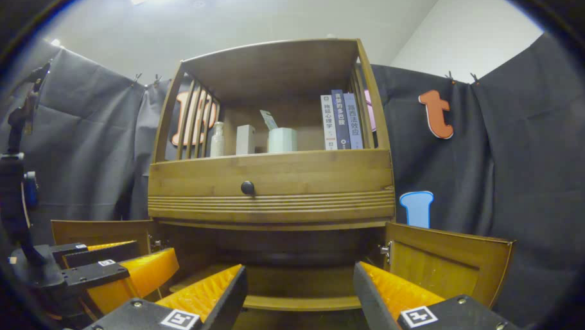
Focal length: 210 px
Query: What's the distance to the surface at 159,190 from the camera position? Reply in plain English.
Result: From the viewpoint of this photo, the surface at 159,190 is 370 mm away.
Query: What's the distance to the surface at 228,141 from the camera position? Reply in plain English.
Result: From the viewpoint of this photo, the surface at 228,141 is 744 mm away.
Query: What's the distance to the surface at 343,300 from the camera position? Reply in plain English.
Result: From the viewpoint of this photo, the surface at 343,300 is 352 mm away.
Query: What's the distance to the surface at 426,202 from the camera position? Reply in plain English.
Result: From the viewpoint of this photo, the surface at 426,202 is 661 mm away.
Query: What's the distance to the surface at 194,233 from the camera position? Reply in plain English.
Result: From the viewpoint of this photo, the surface at 194,233 is 519 mm away.
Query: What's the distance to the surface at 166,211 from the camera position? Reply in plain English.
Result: From the viewpoint of this photo, the surface at 166,211 is 356 mm away.
